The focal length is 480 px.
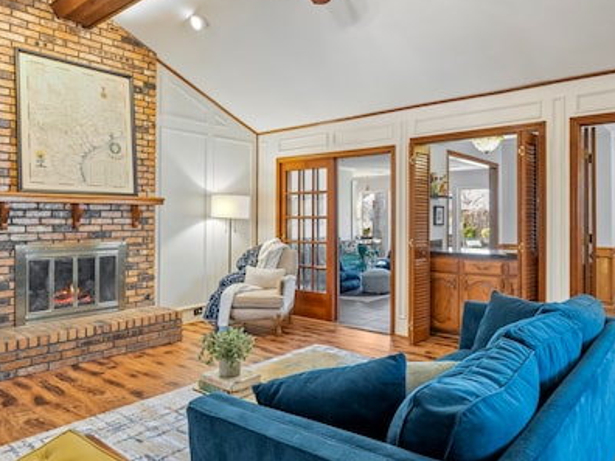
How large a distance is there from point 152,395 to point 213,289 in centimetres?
262

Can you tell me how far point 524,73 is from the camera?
3.98 meters

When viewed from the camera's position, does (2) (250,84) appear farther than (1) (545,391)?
Yes

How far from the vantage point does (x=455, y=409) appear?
40.3 inches

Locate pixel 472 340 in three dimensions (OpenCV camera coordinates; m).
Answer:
(1.05, 0.70, 2.96)

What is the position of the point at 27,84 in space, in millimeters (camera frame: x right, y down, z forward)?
(-2416, -1262, 4442)

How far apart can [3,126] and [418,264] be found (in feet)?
13.0

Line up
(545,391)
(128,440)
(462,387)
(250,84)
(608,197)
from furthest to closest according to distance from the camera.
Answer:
(608,197) > (250,84) > (128,440) > (545,391) > (462,387)

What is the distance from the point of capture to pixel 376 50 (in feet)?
14.0

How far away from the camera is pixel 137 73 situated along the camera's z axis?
5279 millimetres

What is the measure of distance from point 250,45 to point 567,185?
318cm

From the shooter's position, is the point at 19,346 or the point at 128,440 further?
the point at 19,346

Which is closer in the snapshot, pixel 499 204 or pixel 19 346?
pixel 19 346

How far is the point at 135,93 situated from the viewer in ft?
17.2

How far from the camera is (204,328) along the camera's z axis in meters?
5.50

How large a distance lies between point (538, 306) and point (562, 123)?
2.17 m

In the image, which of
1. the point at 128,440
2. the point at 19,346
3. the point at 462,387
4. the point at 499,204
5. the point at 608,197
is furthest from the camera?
the point at 499,204

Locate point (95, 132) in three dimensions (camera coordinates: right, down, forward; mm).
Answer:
(-2018, -934, 4848)

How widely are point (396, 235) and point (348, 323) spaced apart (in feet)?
4.47

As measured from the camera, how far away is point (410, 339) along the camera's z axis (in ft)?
15.9

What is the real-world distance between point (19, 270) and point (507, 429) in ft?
14.7

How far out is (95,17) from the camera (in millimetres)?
4444

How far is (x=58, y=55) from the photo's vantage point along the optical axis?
469cm
